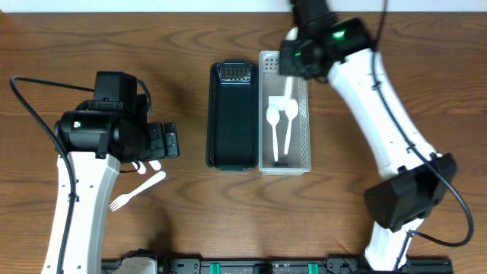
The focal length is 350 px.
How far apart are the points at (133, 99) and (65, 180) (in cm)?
17.1
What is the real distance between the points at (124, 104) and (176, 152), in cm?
14.5
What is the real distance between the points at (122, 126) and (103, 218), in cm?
12.2
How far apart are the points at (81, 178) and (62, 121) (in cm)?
8.2
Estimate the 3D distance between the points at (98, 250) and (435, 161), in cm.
44.1
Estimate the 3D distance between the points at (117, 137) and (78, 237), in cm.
12.9
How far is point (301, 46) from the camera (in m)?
0.638
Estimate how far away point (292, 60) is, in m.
0.677
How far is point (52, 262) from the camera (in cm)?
39.2
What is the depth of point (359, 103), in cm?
49.1
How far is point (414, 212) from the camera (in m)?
0.497
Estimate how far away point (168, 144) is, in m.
0.637
